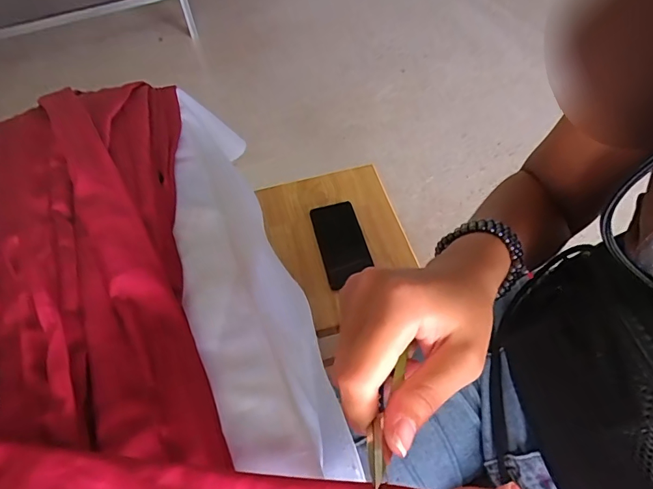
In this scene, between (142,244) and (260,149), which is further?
(260,149)

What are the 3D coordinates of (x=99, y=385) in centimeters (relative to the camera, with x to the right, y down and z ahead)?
(-12.3, 7.7, 24.1)

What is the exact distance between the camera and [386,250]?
706mm

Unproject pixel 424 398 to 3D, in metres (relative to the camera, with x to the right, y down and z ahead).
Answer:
(0.044, 0.069, 0.194)

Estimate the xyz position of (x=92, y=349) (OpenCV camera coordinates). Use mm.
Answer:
(-134, 60, 253)

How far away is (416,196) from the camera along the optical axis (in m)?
1.324

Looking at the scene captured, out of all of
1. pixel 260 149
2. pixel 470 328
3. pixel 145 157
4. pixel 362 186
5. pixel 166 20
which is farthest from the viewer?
pixel 166 20

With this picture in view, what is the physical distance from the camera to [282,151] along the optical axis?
146.1 centimetres

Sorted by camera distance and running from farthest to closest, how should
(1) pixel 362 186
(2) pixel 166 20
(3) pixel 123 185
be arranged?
1. (2) pixel 166 20
2. (1) pixel 362 186
3. (3) pixel 123 185

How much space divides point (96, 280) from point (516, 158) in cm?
136.4

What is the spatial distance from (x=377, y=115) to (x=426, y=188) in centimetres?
37.4

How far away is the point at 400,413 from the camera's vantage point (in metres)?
0.187

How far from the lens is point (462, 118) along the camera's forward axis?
1527 millimetres

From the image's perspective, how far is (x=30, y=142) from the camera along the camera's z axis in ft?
1.170

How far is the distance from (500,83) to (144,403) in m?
1.729

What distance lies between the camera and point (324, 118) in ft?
4.901

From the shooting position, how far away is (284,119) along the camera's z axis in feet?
4.846

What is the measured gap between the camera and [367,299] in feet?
0.715

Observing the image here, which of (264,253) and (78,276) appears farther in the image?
(264,253)

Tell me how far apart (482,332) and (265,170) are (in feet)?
4.256

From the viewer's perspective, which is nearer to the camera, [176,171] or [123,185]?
[123,185]

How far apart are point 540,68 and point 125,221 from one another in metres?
1.768

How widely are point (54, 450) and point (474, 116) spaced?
1576 millimetres
